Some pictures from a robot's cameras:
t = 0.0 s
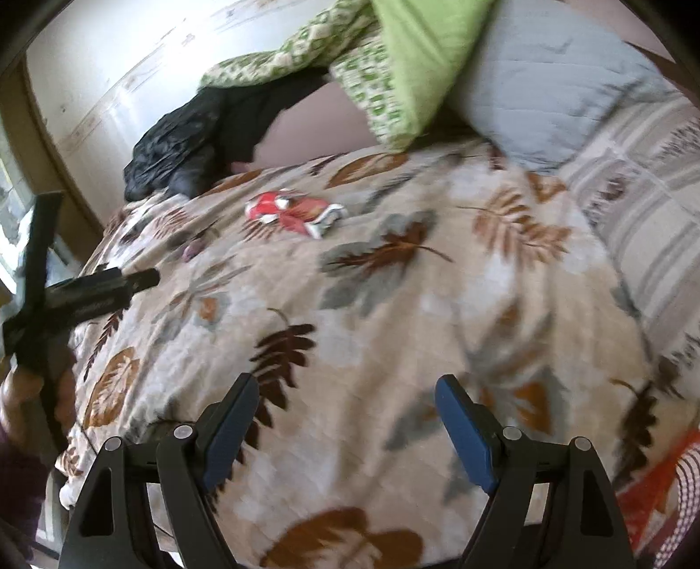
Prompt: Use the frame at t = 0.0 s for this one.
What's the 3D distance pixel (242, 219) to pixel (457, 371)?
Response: 41.0 centimetres

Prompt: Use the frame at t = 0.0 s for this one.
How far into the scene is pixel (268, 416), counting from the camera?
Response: 18.7 centimetres

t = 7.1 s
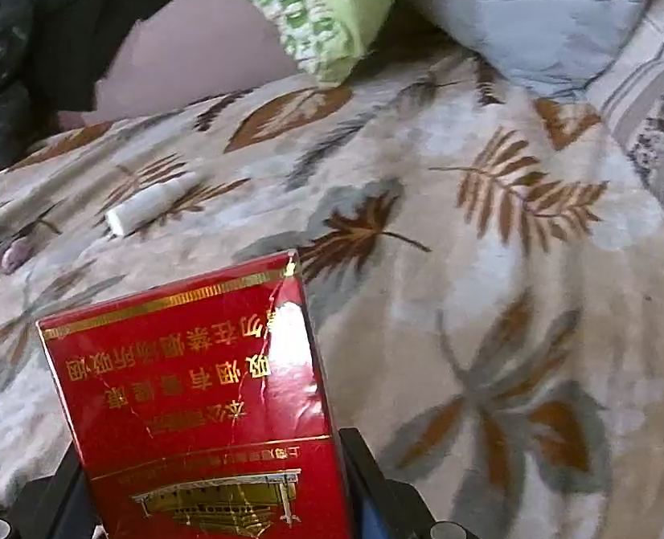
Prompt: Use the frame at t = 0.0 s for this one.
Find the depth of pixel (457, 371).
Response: 18.2 centimetres

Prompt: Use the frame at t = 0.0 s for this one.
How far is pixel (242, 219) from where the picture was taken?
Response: 43.9 centimetres

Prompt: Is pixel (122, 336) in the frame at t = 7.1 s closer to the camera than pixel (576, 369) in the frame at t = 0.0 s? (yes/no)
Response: yes

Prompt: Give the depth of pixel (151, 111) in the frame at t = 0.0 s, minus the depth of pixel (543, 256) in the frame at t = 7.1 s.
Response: 35.1 centimetres

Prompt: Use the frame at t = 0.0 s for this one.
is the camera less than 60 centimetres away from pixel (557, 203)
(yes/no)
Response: yes

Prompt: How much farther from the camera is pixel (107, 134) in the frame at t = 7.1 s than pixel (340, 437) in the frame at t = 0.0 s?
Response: 47.5 centimetres

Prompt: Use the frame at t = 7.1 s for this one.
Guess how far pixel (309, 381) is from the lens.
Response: 9.0 centimetres

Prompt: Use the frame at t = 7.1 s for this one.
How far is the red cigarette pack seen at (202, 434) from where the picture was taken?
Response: 8.7 centimetres

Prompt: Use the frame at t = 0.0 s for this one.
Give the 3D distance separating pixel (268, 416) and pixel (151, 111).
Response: 115.0 centimetres

